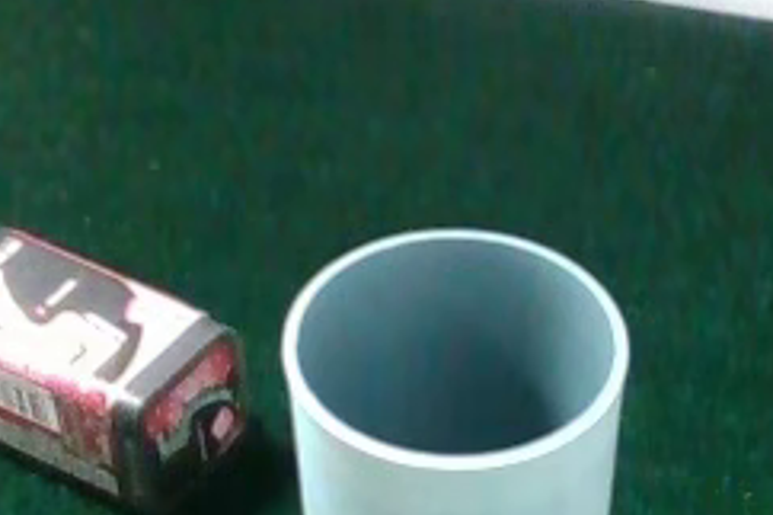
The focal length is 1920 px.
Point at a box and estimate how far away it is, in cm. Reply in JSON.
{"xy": [59, 359], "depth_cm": 48.1}
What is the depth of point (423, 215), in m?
0.591
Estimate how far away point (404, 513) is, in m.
0.387
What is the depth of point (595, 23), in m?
0.664
